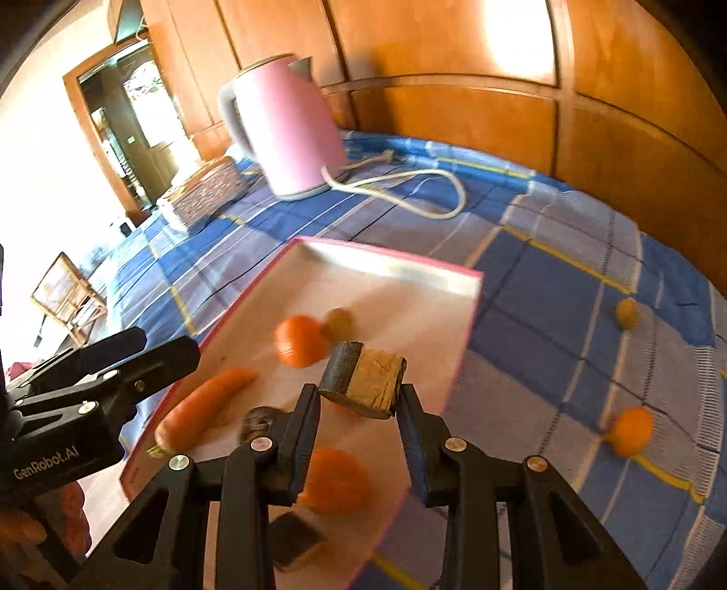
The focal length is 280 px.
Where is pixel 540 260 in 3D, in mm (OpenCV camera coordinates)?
(186, -57, 236)

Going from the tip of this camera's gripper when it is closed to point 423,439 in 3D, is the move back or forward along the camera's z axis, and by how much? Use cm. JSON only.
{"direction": "back", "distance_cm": 4.7}

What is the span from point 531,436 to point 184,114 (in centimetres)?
160.2

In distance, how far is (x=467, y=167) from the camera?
1.222 feet

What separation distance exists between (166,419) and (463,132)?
514 mm

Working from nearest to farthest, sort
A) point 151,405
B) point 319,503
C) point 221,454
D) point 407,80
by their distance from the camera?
point 319,503 → point 221,454 → point 151,405 → point 407,80

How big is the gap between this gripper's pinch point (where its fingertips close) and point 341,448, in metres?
0.064

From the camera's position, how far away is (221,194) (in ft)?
1.555

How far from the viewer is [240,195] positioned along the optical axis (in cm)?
51.2

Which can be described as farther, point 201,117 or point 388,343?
point 201,117

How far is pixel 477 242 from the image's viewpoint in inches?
10.33

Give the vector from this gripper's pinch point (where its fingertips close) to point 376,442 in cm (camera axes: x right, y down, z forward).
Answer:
(1.1, 4.4, 3.7)

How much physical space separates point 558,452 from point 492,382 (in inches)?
2.88

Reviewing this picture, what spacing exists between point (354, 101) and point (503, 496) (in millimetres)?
593

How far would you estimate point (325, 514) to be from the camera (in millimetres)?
123

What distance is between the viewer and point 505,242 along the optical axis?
0.842 feet

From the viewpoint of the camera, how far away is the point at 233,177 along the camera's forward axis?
1.568ft

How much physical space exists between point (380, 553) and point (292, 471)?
0.371ft

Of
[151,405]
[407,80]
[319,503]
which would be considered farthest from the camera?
[407,80]

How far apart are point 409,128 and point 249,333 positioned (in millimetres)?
422

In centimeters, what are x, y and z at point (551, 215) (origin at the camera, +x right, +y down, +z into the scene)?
(23.0, -12.0, 25.8)

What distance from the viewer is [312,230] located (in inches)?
13.34

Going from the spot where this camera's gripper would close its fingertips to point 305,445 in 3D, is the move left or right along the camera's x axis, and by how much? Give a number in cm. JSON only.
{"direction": "left", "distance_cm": 1.9}

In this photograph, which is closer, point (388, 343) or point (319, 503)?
point (319, 503)

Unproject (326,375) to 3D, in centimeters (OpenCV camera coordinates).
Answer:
(-1.2, 2.4, 10.9)

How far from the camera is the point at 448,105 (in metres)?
0.324
